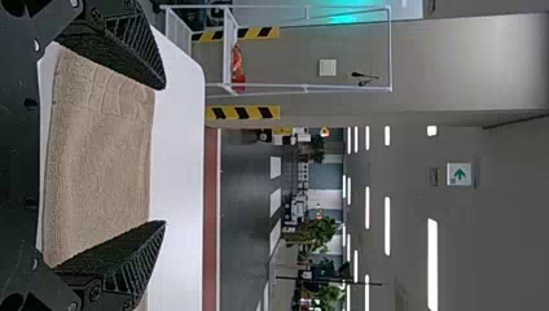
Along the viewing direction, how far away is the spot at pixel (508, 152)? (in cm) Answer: 236.6 cm.
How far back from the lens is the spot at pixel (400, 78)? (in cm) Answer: 203.9 cm.
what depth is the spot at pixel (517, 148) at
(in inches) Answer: 89.1 in.
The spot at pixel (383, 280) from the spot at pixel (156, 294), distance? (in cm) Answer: 705.5 cm.
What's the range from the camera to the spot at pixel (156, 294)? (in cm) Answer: 47.3 cm.
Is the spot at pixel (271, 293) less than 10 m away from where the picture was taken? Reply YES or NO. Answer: YES.
